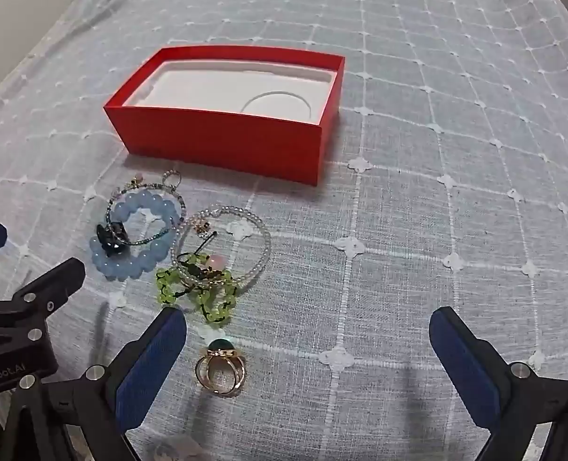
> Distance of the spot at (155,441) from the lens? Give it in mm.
Looks like 120 mm.
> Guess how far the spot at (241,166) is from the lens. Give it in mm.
210 mm.
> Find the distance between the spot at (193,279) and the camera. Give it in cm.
It's about 16.1 cm away.
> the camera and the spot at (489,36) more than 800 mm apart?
No
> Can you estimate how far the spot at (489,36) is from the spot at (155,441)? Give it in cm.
Best guess: 73.5 cm.
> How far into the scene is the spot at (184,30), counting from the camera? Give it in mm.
The depth is 372 mm.
